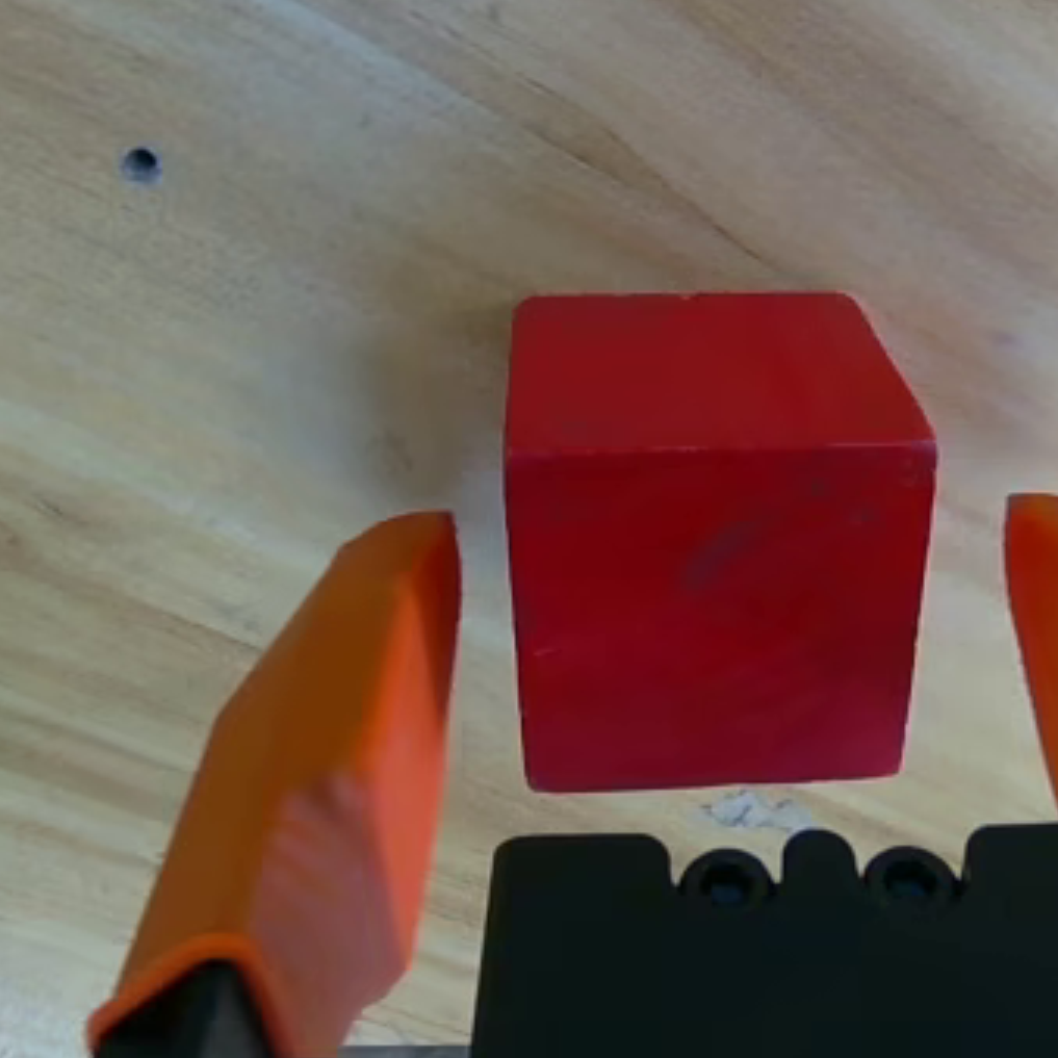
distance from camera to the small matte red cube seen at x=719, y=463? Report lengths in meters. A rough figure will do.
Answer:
0.11
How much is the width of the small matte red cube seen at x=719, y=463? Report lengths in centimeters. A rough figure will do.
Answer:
4
